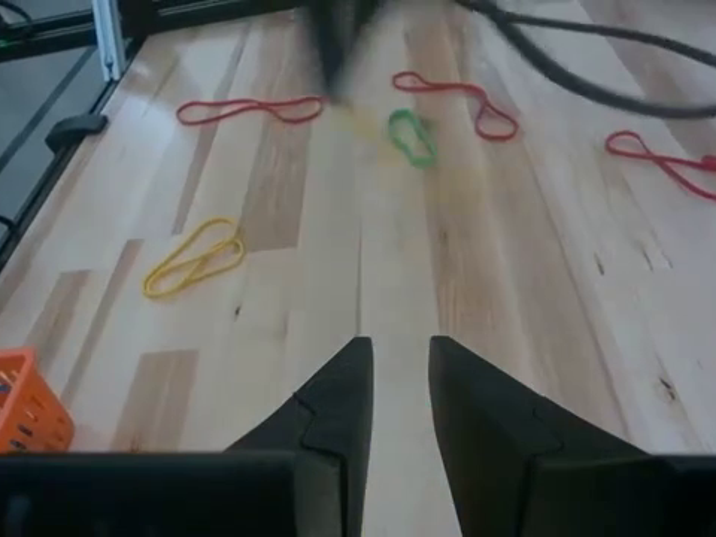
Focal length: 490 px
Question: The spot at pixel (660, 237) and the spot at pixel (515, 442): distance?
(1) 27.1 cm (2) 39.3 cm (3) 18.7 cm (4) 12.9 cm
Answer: (1)

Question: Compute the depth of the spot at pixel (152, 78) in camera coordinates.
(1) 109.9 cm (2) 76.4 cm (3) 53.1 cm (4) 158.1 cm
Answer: (3)

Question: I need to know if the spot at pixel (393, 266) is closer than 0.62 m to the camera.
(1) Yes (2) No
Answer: (1)

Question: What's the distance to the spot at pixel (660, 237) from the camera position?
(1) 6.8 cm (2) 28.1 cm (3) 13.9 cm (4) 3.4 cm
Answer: (2)

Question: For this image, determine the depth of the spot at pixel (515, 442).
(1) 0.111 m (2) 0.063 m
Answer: (2)

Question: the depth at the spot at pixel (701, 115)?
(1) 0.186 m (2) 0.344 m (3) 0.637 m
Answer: (2)

